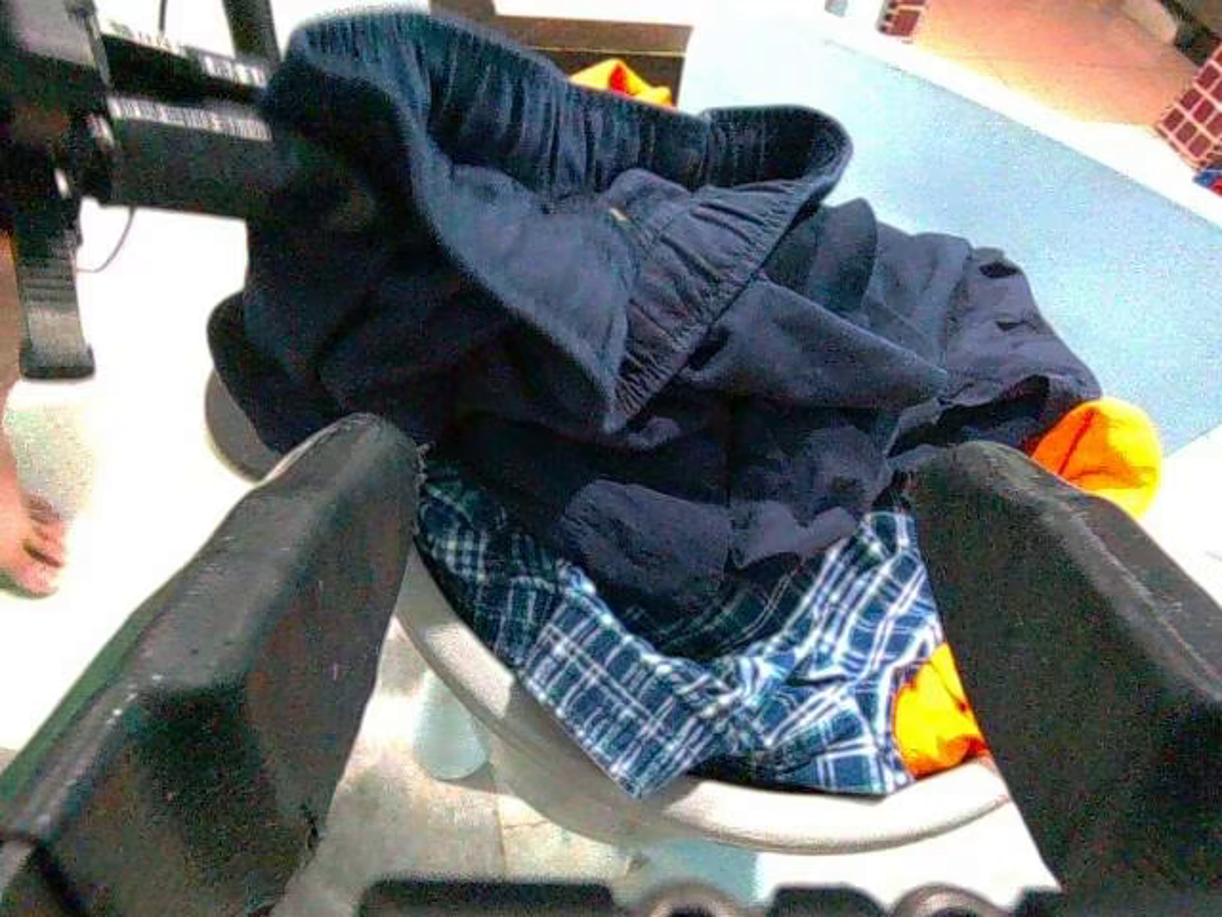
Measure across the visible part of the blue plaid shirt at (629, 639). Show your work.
True span: about 17.3 cm
Edges: (467, 622), (916, 669)
Span in the image = sqrt((916 - 467)^2 + (669 - 622)^2) = 451 px
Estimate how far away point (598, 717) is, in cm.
23.2
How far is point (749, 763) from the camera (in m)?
0.246
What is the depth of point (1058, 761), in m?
0.073
